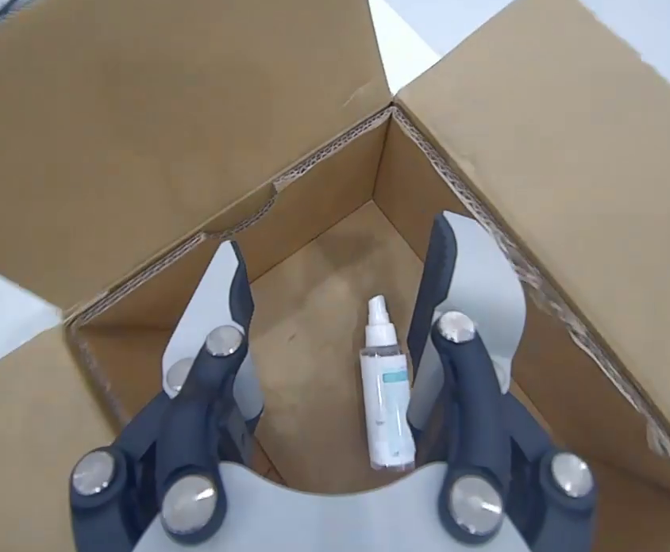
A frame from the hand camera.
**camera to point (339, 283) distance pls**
About 35.9 centimeters.

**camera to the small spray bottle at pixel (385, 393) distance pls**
About 30.8 centimeters.

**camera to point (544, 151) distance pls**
About 20.5 centimeters.

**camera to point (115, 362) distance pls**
About 23.1 centimeters.

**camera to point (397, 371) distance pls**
About 31.1 centimeters.

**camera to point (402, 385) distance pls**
About 31.0 centimeters.

